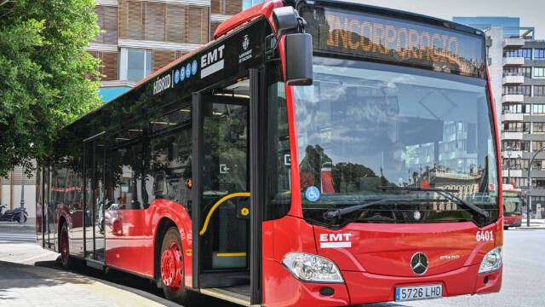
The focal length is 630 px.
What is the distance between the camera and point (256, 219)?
20.1 ft

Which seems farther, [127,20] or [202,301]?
[127,20]

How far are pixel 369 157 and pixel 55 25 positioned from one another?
1035cm

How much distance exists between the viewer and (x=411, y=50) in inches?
252

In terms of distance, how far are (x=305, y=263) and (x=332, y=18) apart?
2.35 metres

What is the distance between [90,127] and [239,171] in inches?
225

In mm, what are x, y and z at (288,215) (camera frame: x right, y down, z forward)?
(144, 564, 5770)

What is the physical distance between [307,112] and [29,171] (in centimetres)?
1219

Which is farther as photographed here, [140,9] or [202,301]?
[140,9]

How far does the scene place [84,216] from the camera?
12.2m

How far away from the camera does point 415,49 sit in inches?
253

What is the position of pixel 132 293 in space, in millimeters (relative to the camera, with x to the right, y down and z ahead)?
(-1765, 1765, 7961)

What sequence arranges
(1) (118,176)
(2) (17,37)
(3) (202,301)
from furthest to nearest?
(2) (17,37) → (1) (118,176) → (3) (202,301)

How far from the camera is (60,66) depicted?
551 inches

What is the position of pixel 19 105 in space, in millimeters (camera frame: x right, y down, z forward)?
(-4785, -909, 11938)

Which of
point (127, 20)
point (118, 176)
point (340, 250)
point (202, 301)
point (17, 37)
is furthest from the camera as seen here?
point (127, 20)

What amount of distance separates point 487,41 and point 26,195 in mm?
48913

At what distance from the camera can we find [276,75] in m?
6.00

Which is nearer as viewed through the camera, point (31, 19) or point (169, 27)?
point (31, 19)

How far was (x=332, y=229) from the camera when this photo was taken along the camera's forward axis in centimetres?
568

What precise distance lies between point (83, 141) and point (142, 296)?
549 centimetres

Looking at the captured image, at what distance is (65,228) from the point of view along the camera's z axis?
13.7m

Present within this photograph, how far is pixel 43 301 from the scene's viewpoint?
7.42 m
